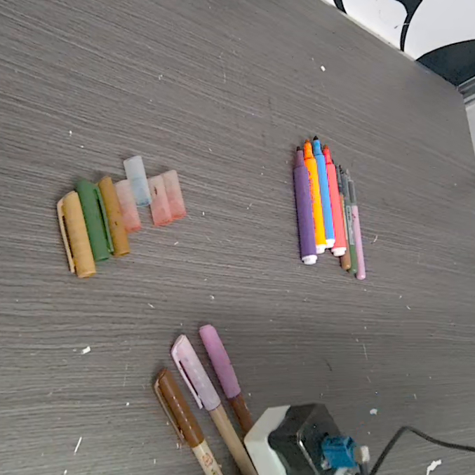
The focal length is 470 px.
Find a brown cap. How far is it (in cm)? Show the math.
Position in the image: (167, 390)
Endpoints: (158, 373), (196, 446)
Span in pixels = √((196 - 158)² + (446 - 373)²) = 82 px
True span ≈ 5.8 cm
Distance = focal length · true span / span in pixels = 470 · 5.8 / 82 = 33.2 cm
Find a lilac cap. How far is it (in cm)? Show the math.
Position in the image: (209, 335)
Endpoints: (205, 325), (235, 397)
Span in pixels = √((235 - 205)² + (397 - 325)²) = 78 px
True span ≈ 6.0 cm
Distance = focal length · true span / span in pixels = 470 · 6.0 / 78 = 36.2 cm
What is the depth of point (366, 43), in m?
0.686
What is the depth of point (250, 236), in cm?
45.1
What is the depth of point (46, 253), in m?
0.331
